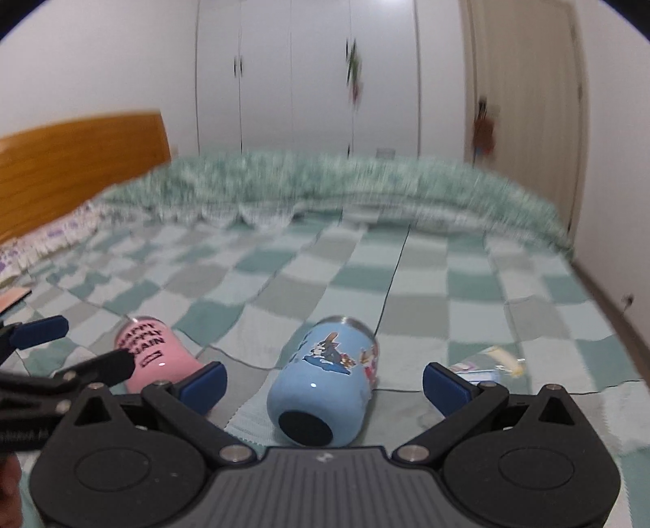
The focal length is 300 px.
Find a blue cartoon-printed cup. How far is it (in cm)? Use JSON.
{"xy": [319, 397], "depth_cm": 21.4}
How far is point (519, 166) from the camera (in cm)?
154.5
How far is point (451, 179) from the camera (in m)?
0.77
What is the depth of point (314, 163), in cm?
91.9
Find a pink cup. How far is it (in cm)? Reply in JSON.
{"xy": [161, 356], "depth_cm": 24.1}
